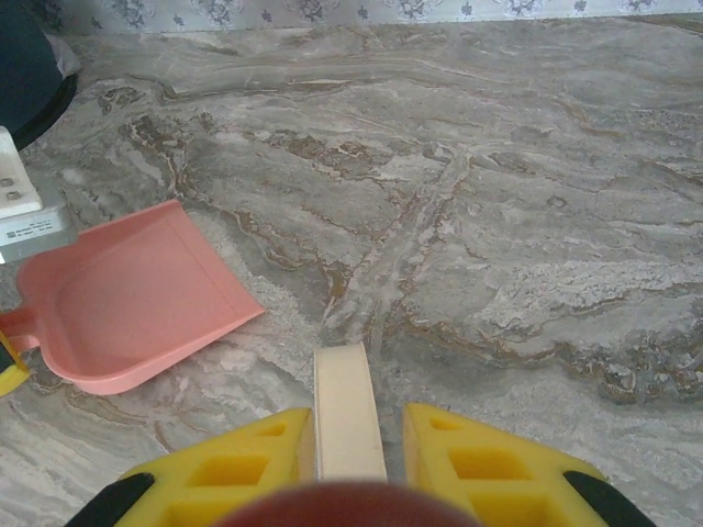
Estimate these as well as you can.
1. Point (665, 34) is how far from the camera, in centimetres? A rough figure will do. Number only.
42
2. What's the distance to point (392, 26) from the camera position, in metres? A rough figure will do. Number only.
0.49
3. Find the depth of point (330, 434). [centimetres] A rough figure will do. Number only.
16
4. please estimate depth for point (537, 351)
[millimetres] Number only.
264
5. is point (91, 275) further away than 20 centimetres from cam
Yep.
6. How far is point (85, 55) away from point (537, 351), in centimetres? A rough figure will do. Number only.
62
